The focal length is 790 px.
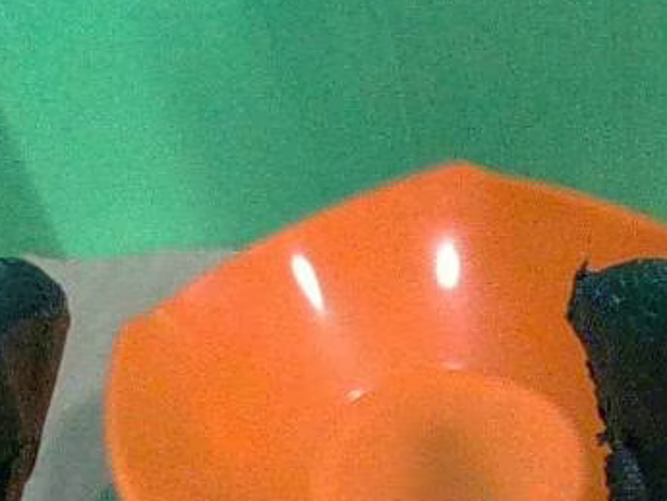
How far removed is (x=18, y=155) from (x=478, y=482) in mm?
282

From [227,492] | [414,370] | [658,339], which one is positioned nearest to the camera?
[658,339]

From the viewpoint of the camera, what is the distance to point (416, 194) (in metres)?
0.296

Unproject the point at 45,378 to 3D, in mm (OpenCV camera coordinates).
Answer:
(-34, 15, 90)

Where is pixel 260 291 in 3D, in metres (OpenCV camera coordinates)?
(-0.027, 0.015, 0.286)

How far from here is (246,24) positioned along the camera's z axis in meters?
0.323

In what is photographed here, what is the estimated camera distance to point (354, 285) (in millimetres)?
295

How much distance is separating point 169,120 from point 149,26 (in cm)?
4.6

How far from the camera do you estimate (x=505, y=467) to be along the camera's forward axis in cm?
26.0

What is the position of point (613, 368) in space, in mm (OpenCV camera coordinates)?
(32, 13, 93)

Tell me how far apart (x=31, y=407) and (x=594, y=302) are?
66 millimetres

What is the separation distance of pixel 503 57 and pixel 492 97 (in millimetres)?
17

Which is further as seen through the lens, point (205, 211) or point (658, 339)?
point (205, 211)

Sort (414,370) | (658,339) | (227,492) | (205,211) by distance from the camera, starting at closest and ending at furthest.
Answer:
(658,339), (227,492), (414,370), (205,211)

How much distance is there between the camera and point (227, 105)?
1.142 ft

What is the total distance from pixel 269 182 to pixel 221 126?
0.035 metres

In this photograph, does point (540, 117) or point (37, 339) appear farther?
point (540, 117)

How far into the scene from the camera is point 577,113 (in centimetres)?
30.7

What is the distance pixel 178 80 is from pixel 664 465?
0.300 metres

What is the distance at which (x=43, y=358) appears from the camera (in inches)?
3.48

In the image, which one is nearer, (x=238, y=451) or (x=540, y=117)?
(x=238, y=451)

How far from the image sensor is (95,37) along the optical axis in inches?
13.61

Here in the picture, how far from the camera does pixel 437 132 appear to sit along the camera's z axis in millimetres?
327
